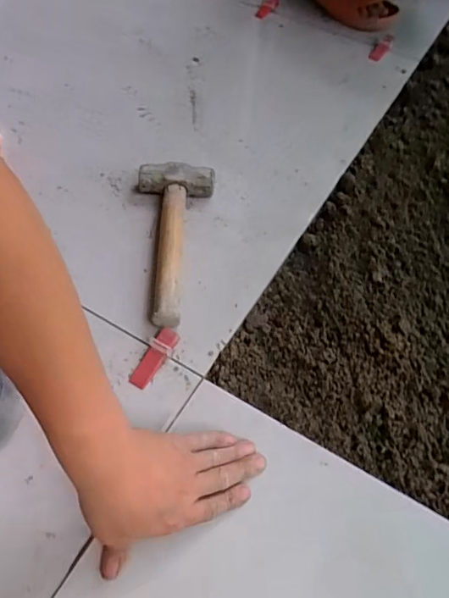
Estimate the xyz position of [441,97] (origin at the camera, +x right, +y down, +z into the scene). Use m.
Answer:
(0.386, -0.357, 0.836)

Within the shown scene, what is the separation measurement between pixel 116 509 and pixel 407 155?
66.7 centimetres

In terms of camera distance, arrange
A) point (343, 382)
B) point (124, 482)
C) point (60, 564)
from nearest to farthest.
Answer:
point (124, 482) < point (60, 564) < point (343, 382)

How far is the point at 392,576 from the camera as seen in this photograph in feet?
1.406

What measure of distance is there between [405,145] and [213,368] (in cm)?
50.8

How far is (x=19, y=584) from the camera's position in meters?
0.411

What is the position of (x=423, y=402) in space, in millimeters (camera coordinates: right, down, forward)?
(219, 114, 519)

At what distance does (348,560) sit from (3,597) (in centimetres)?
30.6

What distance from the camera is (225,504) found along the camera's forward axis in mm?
433

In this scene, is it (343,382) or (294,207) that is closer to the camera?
(343,382)

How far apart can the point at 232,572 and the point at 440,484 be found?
0.219 m

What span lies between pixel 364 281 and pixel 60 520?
0.437 meters

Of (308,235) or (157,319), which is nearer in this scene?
(157,319)

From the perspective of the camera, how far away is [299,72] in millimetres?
823

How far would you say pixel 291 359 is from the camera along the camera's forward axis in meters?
0.534

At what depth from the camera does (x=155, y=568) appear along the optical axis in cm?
42.8

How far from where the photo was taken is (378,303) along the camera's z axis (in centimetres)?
58.3

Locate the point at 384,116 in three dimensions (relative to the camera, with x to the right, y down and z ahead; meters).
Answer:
(0.275, -0.315, 0.811)

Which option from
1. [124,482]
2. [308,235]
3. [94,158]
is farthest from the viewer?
[94,158]

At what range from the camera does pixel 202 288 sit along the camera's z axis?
583mm

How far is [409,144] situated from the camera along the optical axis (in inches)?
30.22

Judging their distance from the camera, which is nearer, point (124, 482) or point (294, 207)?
point (124, 482)

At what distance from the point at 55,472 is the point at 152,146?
0.494 metres
